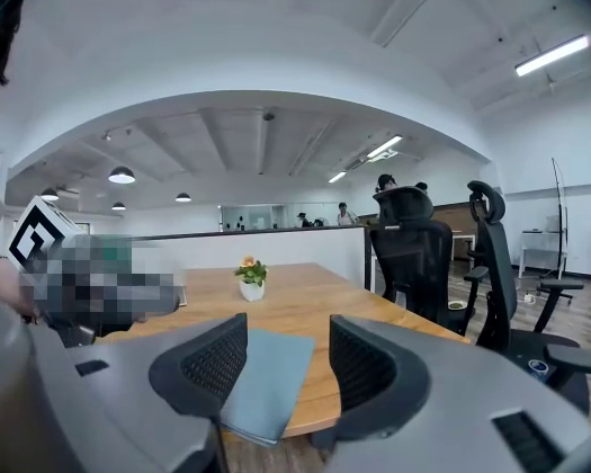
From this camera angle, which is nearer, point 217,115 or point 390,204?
point 390,204

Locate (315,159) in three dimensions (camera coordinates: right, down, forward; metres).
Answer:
(0.717, -2.643, 5.506)

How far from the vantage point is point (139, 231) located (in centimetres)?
471.3

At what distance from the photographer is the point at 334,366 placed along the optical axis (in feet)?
0.32

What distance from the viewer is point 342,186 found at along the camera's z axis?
20.667 ft

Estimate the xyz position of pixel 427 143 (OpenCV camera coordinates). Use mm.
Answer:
(3427, -2351, 3453)

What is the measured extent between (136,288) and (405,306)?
1069 mm

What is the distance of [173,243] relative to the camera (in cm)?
101.3

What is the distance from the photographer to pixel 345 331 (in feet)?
0.30

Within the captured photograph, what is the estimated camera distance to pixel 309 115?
10.778 feet

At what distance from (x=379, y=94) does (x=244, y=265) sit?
2.20m

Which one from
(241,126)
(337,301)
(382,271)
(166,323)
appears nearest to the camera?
(166,323)

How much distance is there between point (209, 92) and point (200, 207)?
16.164 feet

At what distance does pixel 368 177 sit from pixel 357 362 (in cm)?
642.5

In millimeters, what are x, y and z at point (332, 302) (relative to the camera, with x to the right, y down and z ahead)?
(122, 215, 532)

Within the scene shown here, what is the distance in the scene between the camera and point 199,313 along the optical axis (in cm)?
44.3

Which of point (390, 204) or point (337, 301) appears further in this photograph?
point (390, 204)

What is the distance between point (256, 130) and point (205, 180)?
9.355ft

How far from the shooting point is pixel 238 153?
4.73m

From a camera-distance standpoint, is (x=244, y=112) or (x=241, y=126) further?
(x=241, y=126)

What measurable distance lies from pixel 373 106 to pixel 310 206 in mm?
4824

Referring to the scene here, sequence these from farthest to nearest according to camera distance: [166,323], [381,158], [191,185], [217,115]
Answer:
1. [191,185]
2. [381,158]
3. [217,115]
4. [166,323]

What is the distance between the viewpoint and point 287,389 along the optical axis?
0.20 metres
